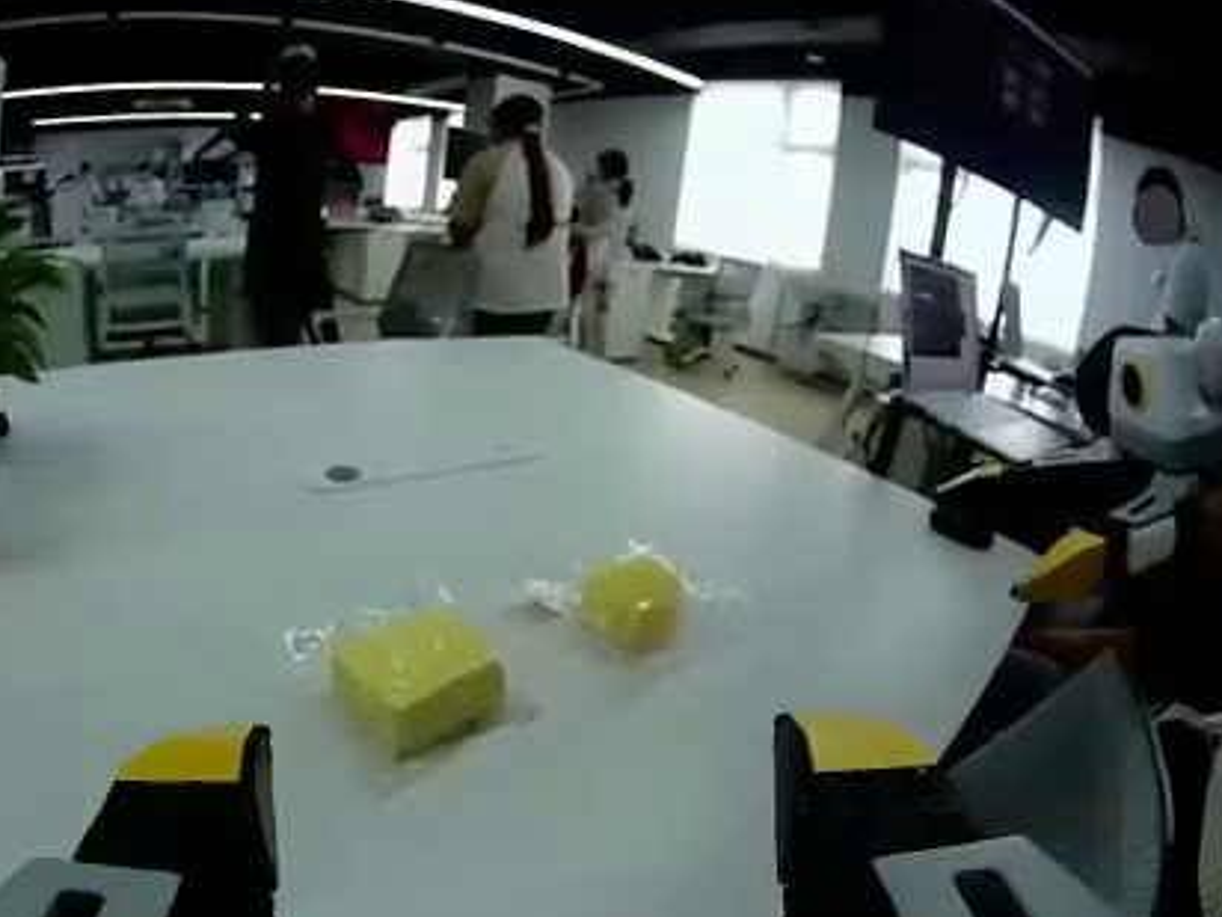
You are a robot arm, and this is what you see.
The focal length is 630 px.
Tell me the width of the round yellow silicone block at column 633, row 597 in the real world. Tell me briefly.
About 77 mm.
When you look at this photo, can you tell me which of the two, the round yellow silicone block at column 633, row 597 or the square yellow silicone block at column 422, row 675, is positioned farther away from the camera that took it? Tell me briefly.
The farther one is the round yellow silicone block.
